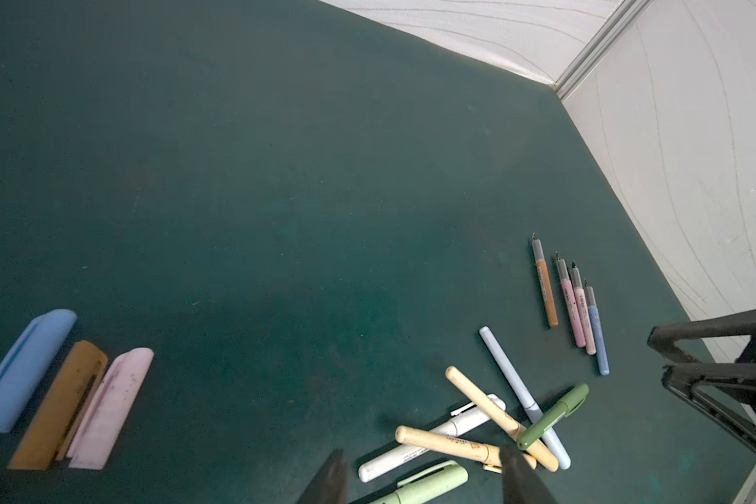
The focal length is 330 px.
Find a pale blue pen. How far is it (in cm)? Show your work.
Position in the image: (590, 292)
Opposite edges: (588, 285), (605, 375)
Size in the image = √((605 - 588)² + (375 - 285)²) = 92 px
Real size ≈ 11.0 cm
Distance from the camera = focal length · real size / size in the image = 330 · 11.0 / 92 = 39.5 cm
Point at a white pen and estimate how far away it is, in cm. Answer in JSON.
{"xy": [528, 402], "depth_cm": 30.7}
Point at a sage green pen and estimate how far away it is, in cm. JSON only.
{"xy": [573, 398], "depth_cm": 33.2}
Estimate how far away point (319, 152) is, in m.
0.33
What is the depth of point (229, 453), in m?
0.20
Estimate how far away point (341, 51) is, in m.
0.41
